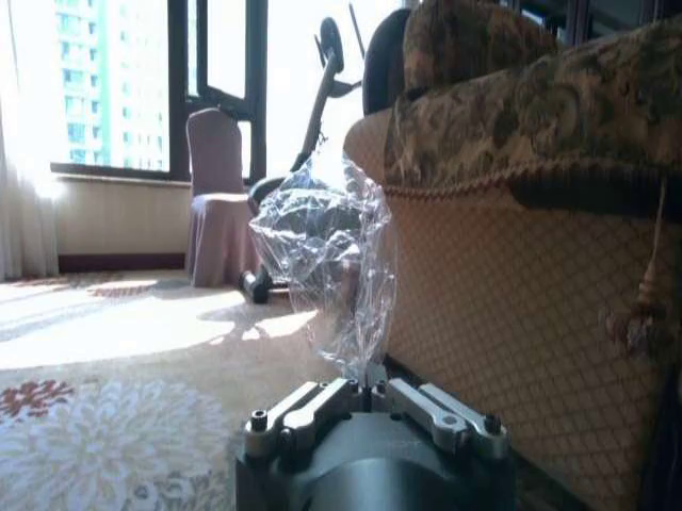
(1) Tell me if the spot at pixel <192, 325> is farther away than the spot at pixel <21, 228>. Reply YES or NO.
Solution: NO
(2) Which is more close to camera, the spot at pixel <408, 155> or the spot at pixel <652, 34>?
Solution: The spot at pixel <652, 34>
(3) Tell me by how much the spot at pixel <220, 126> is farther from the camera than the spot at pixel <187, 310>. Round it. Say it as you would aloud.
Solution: Eighty-three centimetres
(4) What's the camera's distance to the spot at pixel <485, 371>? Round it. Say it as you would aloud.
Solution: Eighty centimetres
